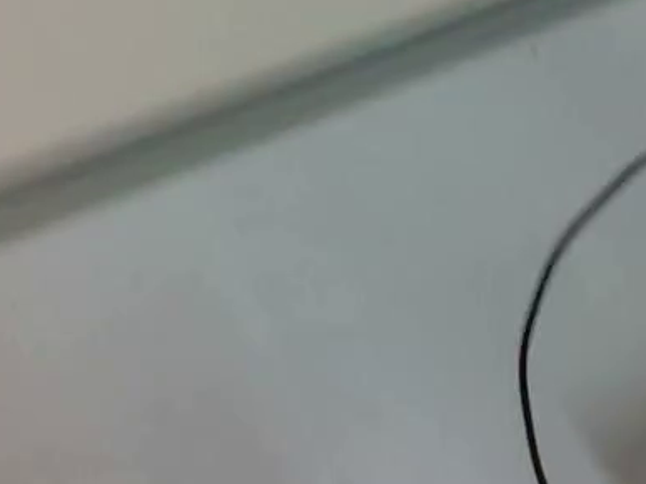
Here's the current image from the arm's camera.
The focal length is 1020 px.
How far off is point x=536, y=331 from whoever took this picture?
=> ~26.5 centimeters
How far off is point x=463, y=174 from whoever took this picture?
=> ~27.6 centimeters
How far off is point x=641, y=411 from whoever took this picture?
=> ~26.2 centimeters
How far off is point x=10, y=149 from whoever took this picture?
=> ~26.3 centimeters
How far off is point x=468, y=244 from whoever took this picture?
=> ~27.0 centimeters
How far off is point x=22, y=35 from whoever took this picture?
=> ~27.5 centimeters
